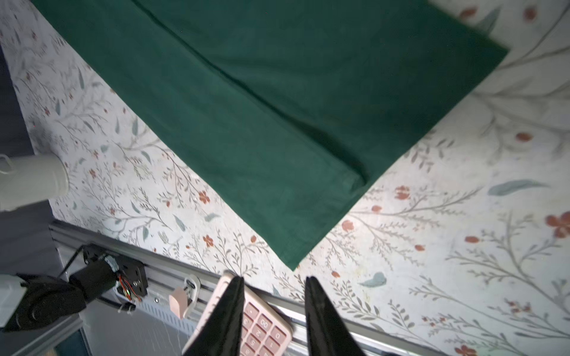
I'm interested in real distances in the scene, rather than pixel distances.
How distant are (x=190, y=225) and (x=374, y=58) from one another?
0.971 ft

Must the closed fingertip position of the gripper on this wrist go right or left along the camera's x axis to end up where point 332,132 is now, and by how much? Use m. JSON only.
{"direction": "right", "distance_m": 0.055}

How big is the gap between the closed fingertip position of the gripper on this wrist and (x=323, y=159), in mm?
128

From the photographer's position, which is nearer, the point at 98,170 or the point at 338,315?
the point at 338,315

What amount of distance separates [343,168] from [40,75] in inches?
22.75

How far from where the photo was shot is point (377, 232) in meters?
0.19

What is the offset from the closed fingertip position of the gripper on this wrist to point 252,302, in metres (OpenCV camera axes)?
(-0.029, 0.110, 0.172)

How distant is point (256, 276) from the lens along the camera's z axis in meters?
0.27

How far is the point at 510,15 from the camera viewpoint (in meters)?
0.13

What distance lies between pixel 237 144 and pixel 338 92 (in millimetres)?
119

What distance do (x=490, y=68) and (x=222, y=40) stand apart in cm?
21.8

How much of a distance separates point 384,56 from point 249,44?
0.396 feet

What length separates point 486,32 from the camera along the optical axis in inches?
5.22

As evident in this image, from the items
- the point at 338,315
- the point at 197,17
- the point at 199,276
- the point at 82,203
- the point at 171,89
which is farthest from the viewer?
the point at 82,203

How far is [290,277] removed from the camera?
245 mm

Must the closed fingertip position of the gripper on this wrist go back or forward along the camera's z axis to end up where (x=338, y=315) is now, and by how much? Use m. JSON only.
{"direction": "back", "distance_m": 0.023}

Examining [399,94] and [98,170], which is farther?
[98,170]

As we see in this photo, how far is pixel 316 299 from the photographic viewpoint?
7.9 cm

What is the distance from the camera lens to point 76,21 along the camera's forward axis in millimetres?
296

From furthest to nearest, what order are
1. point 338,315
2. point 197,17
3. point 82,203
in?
point 82,203 → point 197,17 → point 338,315

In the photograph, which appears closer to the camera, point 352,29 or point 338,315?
point 338,315

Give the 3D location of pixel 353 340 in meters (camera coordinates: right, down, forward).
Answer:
(0.024, 0.049, 0.062)

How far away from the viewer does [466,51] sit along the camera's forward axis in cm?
13.8

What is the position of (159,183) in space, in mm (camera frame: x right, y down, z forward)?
(-178, 15, 310)

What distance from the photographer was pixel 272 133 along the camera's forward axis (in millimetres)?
209

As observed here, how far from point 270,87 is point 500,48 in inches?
6.55

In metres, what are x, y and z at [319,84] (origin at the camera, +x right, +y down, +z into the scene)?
(0.040, -0.075, 0.182)
